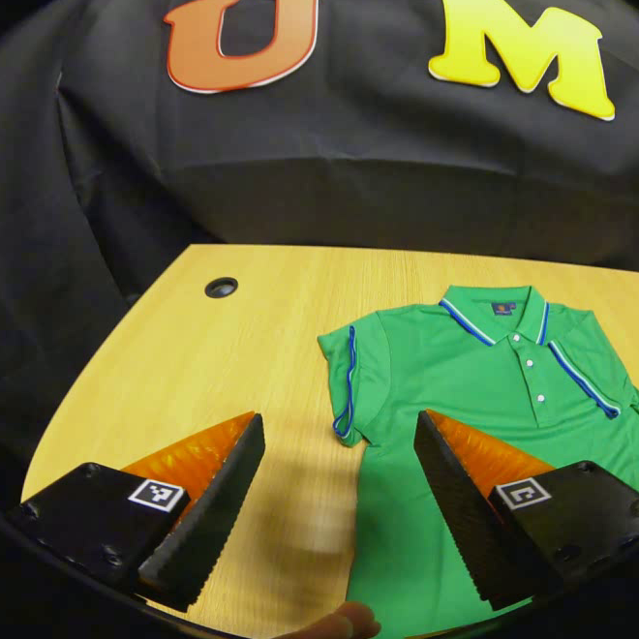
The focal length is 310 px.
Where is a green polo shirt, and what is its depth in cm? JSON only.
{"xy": [499, 357], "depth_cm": 32.1}
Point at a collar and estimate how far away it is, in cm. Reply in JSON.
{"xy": [460, 297], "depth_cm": 40.1}
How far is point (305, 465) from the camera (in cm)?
22.8
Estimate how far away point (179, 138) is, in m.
0.40
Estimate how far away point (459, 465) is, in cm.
9.4
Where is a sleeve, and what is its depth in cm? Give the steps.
Position in the image: (352, 346)
Opposite edges: (328, 385), (390, 375)
Apparent size = √((390 − 328)² + (385 − 375)²) = 63 px
True size ≈ 6.5 cm
Distance from the camera = focal length × true size ÷ apparent size = 310 × 6.5 ÷ 63 = 32.0 cm
